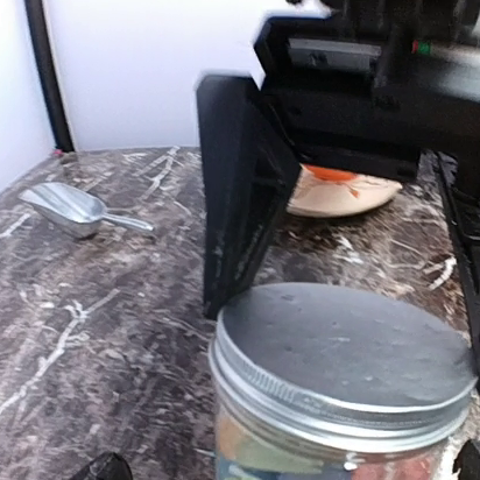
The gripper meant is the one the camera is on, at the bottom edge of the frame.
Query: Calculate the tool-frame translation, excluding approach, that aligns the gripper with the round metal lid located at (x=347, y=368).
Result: Right by 1.3 cm; up by 2.2 cm
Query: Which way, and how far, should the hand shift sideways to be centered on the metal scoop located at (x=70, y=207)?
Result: Left by 24.7 cm
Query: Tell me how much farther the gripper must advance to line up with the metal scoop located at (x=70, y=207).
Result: 33.2 cm
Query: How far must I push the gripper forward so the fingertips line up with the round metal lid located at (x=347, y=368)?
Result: 1.8 cm
